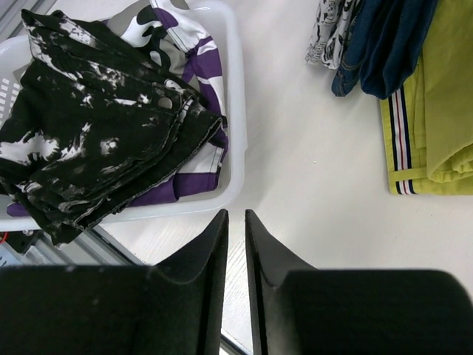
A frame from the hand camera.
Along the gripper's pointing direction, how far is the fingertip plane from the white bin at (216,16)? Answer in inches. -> around 11.5in
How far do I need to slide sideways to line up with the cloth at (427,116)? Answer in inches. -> 8.1in to the right
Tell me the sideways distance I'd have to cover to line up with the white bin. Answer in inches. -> 1.1in to the left
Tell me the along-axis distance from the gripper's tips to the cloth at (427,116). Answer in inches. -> around 6.7in
